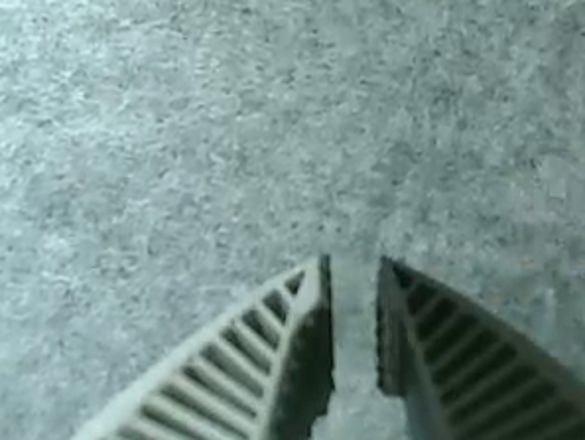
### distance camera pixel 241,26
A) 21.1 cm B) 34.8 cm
A)

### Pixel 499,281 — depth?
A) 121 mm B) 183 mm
B)

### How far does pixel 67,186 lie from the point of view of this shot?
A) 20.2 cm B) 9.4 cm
A)

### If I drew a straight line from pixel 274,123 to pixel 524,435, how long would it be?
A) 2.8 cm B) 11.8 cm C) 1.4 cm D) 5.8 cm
B)

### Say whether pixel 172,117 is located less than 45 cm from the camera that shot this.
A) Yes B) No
A)

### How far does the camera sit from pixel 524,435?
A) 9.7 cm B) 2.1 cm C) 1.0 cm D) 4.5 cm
A)

